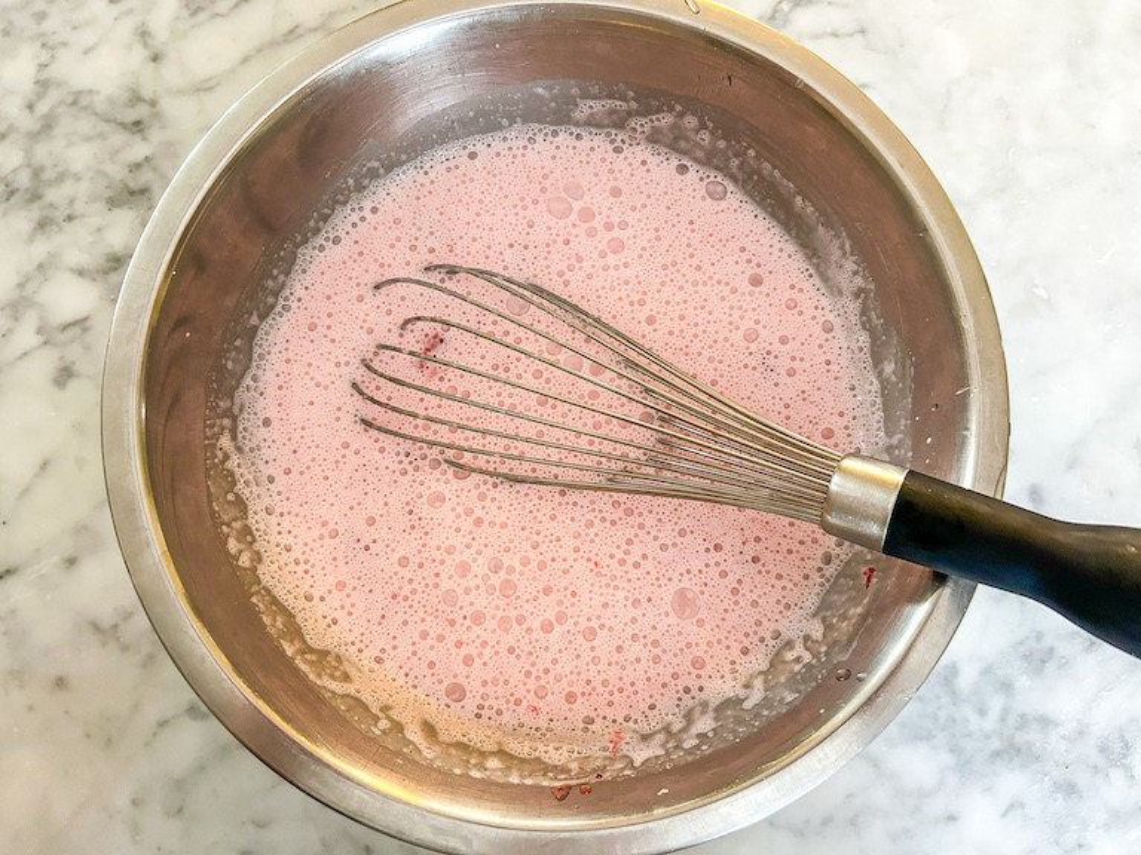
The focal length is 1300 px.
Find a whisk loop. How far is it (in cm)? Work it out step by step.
Position in the image: (655, 385)
Opposite edges: (379, 345), (825, 487)
Size in the image = √((825 - 379)² + (487 - 345)²) = 468 px
Real size ≈ 13.5 cm
Distance = focal length × real size / size in the image = 1300 × 13.5 / 468 = 37.5 cm
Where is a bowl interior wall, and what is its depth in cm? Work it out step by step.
Position in the image: (407, 113)
Opposite edges: (164, 303), (966, 404)
Size in the image = √((966 - 164)² + (404 - 303)²) = 808 px
Real size ≈ 24.0 cm
Distance = focal length × real size / size in the image = 1300 × 24.0 / 808 = 38.6 cm
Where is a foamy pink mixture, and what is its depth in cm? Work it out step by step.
Position in the image: (543, 555)
Opposite edges: (413, 734), (663, 150)
Size in the image = √((663 - 413)² + (734 - 150)²) = 635 px
Real size ≈ 19.9 cm
Distance = focal length × real size / size in the image = 1300 × 19.9 / 635 = 40.7 cm
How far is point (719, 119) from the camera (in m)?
0.411
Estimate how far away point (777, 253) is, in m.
0.423
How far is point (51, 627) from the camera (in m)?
0.409
